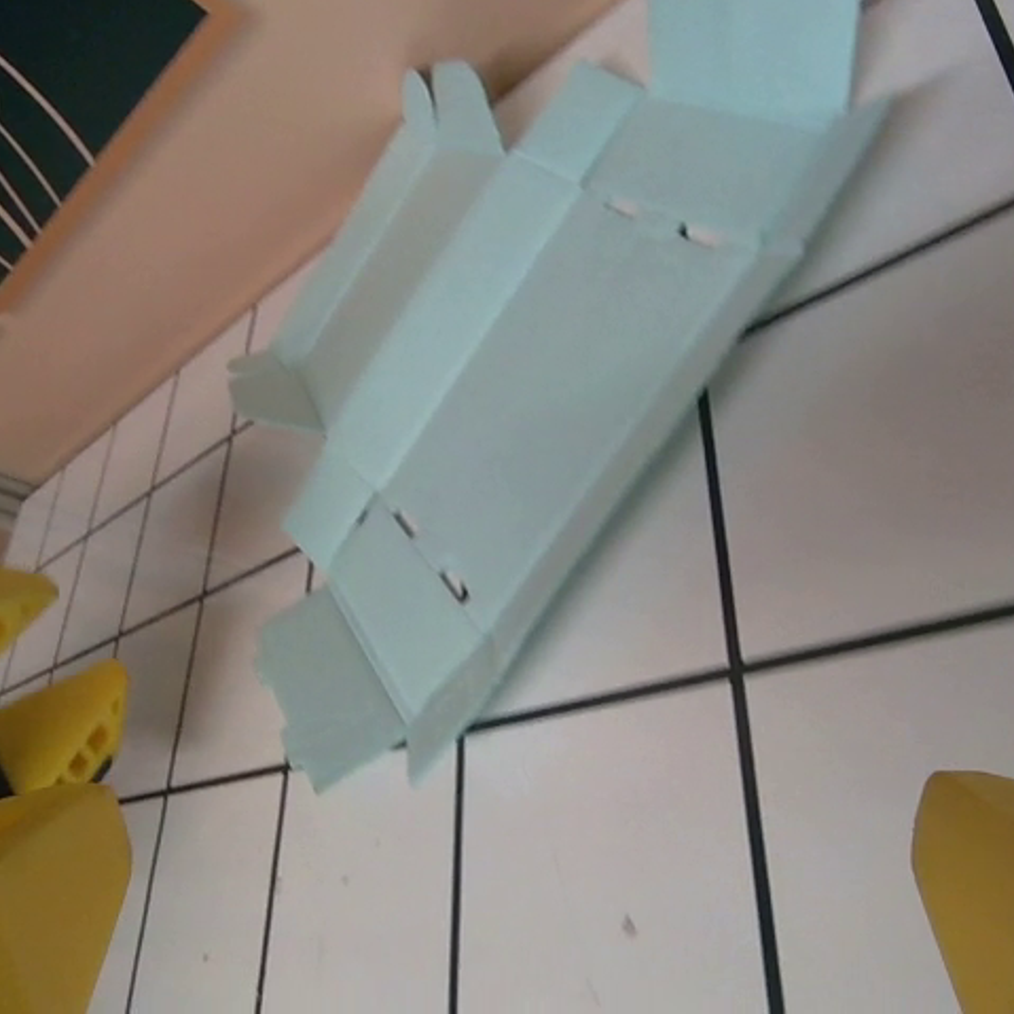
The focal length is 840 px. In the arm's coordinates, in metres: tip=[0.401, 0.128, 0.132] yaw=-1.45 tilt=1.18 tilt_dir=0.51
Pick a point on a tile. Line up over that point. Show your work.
Tile: pixel (606, 849)
Where the gripper would land: (922, 915)
Gap right in the image ~ -0.076 m
Gap up in the image ~ 0.022 m
Image right, in the arm's axes = (cos(yaw), sin(yaw)) = (cos(-1.45), sin(-1.45)) = (0.121, -0.993)
Image up, in the arm's axes = (-sin(yaw), cos(yaw)) = (0.993, 0.121)
Move = gap right * image right + gap up * image up = -0.076 * (0.121, -0.993) + 0.022 * (0.993, 0.121) = (0.013, 0.078) m
Goal = tip + move = (0.401, 0.128) + (0.013, 0.078) = (0.414, 0.206) m
Length of the move = sqrt(0.013**2 + 0.078**2) = 0.079 m
Lined up already (within 0.02 m)? 0.079 >= 0.02, so no
